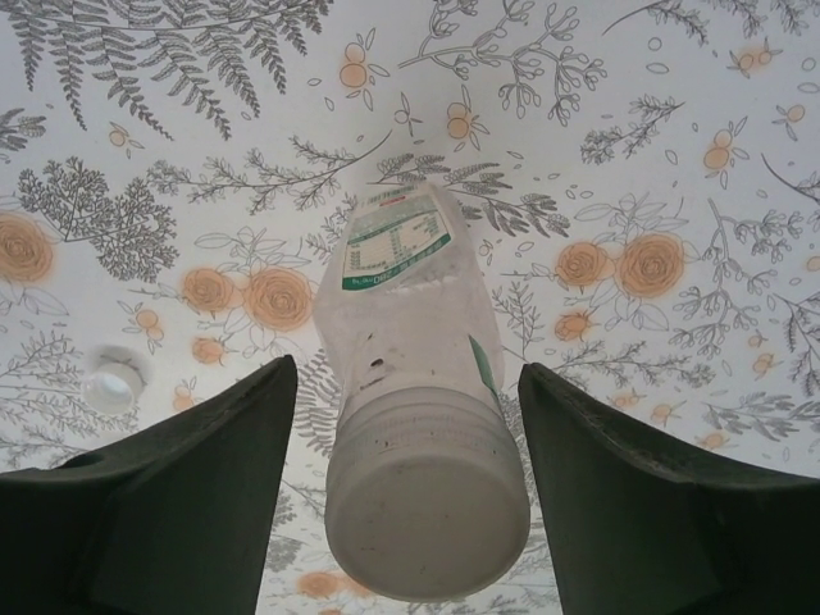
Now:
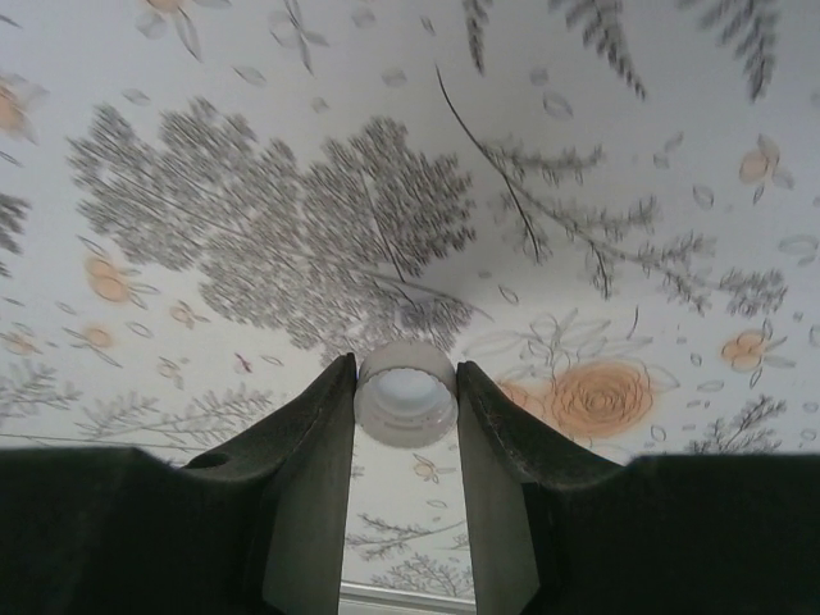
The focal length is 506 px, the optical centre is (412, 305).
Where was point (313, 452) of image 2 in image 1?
on the gripper
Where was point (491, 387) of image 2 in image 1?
on the gripper
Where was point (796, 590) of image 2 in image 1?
on the gripper
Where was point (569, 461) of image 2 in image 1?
on the gripper
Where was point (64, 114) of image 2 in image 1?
hidden
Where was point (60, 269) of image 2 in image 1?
hidden
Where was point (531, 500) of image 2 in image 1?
on the gripper
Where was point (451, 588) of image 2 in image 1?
out of view
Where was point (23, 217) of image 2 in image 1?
hidden
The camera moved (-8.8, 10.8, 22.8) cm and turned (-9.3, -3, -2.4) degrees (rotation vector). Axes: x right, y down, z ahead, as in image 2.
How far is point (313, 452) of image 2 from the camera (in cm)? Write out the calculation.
Match in image 1: it moves with the camera, so can't triangulate
Estimated depth ≈ 8.1 cm
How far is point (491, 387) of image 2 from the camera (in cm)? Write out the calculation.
Match in image 1: it moves with the camera, so can't triangulate
Estimated depth ≈ 11.7 cm
